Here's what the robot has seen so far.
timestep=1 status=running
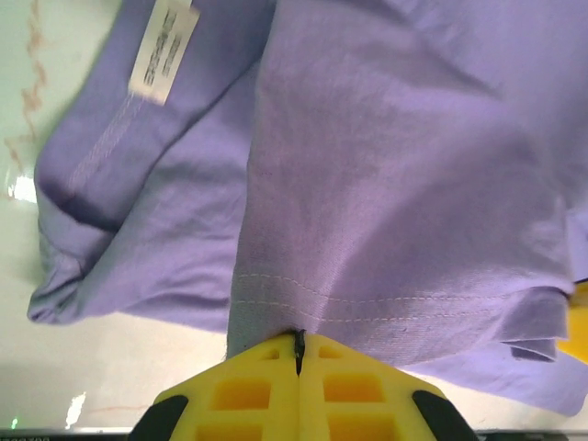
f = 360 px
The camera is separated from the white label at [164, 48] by fifteen centimetres.
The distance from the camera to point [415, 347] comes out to fifteen centimetres.
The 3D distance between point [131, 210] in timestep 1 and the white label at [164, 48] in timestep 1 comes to eight centimetres.
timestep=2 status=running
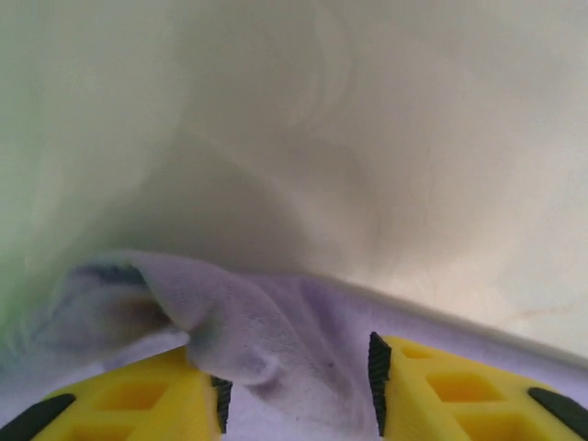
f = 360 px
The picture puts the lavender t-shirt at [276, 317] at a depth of nine centimetres.
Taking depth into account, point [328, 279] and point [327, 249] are one centimetre apart.
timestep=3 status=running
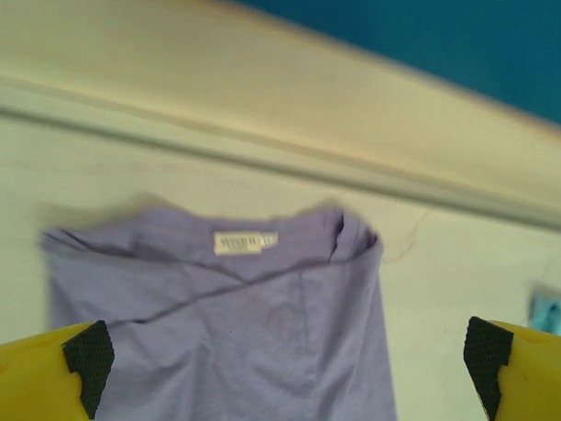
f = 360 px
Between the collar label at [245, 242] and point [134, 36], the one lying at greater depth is the collar label at [245, 242].
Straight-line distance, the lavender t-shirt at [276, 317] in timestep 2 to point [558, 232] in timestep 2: nine centimetres.
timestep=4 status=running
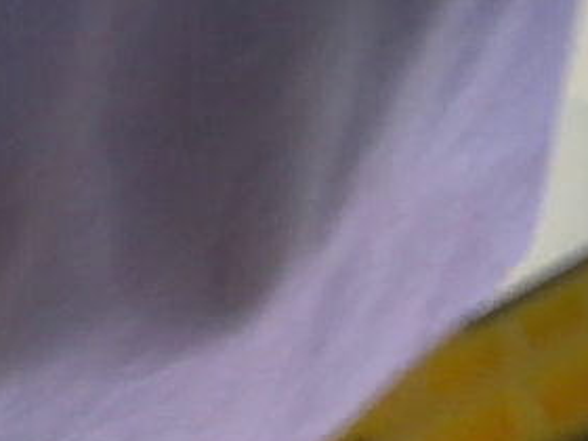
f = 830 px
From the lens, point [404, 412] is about ten centimetres away.
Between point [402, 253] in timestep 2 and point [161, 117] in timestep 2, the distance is seven centimetres.
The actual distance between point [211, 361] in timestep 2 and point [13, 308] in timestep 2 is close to six centimetres.
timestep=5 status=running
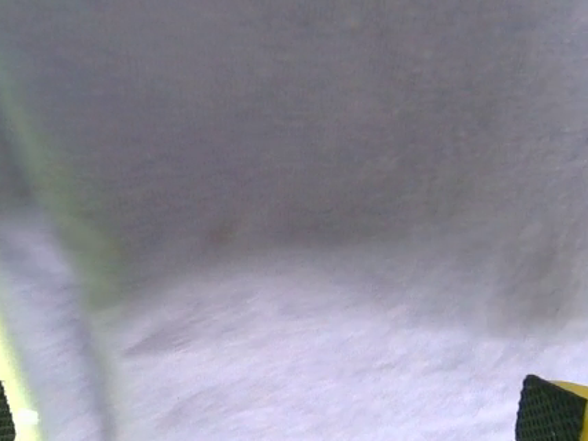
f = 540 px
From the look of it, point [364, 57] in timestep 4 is fifteen centimetres from the camera.
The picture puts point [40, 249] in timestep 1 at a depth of seventeen centimetres.
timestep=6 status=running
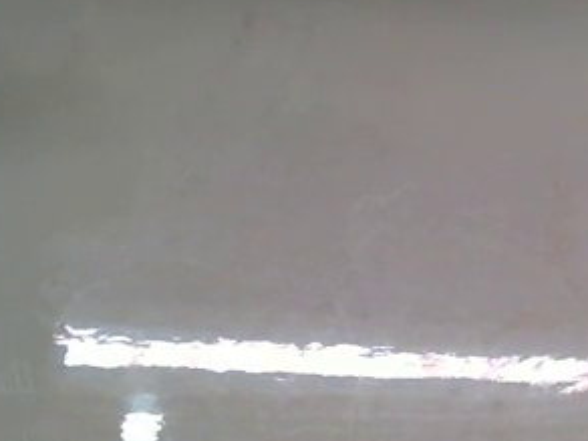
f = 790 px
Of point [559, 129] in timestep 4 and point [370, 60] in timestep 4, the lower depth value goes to point [370, 60] in timestep 4.
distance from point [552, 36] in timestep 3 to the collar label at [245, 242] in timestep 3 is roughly twenty-four centimetres
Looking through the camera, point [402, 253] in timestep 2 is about ten centimetres away.
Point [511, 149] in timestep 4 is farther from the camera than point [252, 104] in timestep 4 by nine centimetres.
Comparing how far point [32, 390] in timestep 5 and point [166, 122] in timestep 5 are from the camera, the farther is point [32, 390] in timestep 5.
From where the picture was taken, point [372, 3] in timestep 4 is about fourteen centimetres away.
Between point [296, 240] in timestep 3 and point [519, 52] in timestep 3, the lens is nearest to point [519, 52] in timestep 3.
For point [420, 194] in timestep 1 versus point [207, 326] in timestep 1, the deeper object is point [207, 326] in timestep 1.
